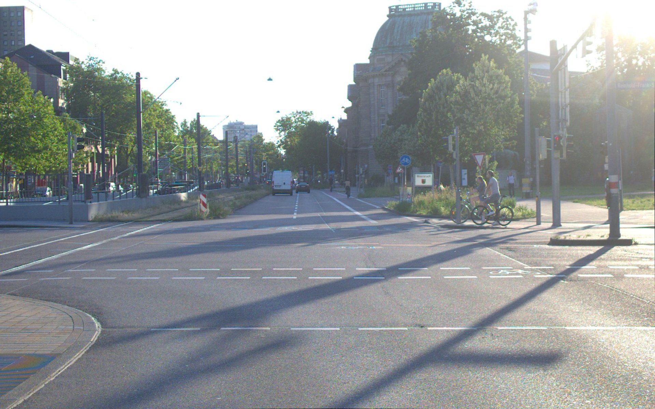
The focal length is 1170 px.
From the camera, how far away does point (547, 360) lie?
33.0ft

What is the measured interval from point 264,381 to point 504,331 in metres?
3.76

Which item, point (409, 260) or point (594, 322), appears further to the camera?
point (409, 260)

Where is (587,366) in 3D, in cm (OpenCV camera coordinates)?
(217, 136, 964)

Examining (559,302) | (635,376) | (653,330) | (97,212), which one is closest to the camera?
(635,376)

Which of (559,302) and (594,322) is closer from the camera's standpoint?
(594,322)

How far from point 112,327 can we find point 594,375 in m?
5.28

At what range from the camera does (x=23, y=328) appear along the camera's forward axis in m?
12.1

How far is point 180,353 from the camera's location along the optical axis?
34.6 ft

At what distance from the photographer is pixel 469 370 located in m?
9.54

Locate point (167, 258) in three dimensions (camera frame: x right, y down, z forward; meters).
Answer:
(-3.10, 1.13, 22.94)

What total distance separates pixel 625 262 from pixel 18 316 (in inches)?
479

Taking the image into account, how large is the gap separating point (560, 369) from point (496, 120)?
151 ft

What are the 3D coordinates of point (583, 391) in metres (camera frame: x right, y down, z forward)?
(1.94, 1.43, 8.80)

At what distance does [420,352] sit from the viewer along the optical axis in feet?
34.2

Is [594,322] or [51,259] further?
[51,259]

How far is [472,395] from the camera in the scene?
8327 mm

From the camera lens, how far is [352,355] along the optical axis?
10.2 m

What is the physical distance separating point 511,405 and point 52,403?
3157 mm

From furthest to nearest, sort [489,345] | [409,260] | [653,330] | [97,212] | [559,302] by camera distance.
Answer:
[97,212], [409,260], [559,302], [653,330], [489,345]

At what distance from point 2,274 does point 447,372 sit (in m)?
12.0

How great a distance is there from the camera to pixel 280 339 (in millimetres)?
11398

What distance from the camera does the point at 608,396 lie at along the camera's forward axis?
838cm
